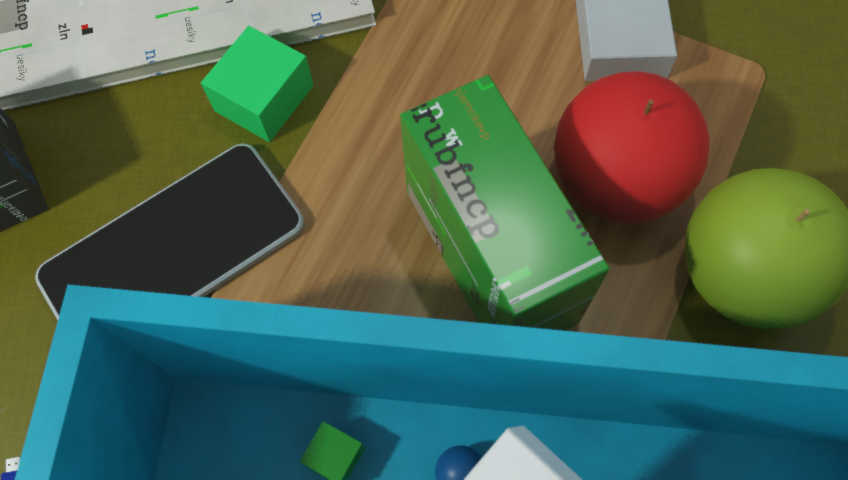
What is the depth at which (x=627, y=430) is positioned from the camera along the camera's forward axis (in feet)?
1.409

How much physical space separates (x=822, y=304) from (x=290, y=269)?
276 millimetres

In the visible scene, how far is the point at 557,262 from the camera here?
0.370m

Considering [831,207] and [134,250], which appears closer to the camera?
[831,207]

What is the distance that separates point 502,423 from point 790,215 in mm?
175

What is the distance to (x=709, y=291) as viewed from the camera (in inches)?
16.48

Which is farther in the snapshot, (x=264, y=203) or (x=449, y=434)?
(x=264, y=203)

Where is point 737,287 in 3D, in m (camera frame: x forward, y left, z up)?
(0.402, -0.152, -0.023)

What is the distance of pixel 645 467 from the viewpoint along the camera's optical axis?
423 millimetres

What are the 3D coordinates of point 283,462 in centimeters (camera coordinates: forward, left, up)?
(42.7, 7.2, -11.4)

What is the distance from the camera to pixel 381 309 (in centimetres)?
45.9

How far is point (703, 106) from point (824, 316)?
0.462ft

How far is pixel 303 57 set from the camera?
484 mm

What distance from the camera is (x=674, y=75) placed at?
1.675 feet

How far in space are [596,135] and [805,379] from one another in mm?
157

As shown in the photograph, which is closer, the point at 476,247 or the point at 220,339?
the point at 220,339

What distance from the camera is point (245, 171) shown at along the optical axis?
0.483 meters

